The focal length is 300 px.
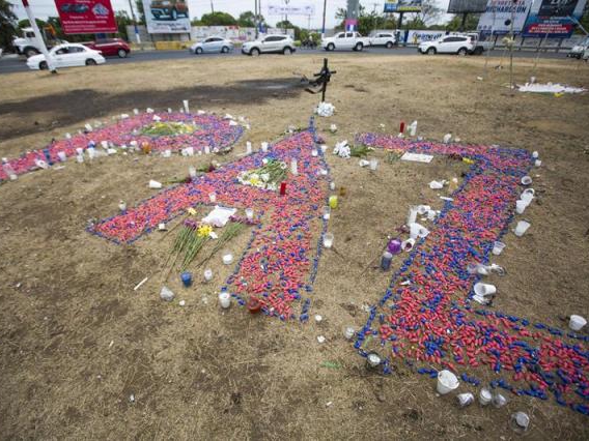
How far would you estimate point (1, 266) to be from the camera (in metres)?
3.40

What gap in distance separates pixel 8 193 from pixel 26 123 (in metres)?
4.96

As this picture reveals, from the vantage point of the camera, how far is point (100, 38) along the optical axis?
2765cm

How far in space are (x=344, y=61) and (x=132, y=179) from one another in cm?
1746

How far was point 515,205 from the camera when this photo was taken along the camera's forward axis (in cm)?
453

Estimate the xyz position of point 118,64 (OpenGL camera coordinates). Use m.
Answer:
(-11.55, 10.23, -18.97)

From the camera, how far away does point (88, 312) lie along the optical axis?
2.88m

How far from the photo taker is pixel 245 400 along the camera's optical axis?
88.5 inches

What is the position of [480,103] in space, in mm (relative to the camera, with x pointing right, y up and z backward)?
(5950, 3780, -9727)

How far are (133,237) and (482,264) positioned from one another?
14.3 ft

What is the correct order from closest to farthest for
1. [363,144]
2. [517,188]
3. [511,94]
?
1. [517,188]
2. [363,144]
3. [511,94]

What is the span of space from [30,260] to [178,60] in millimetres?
21112

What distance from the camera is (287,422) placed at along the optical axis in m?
2.12

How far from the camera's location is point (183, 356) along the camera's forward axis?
99.0 inches

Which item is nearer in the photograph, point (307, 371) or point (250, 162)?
point (307, 371)

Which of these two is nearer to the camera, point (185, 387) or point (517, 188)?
point (185, 387)

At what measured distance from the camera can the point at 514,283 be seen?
3276 mm

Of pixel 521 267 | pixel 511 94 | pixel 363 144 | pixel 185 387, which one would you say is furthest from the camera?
pixel 511 94

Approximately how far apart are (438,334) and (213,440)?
6.73ft

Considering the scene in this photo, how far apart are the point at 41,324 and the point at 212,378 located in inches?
71.5

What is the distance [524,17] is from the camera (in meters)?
26.4

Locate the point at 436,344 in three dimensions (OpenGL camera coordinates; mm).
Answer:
(1244, -1094, -2664)
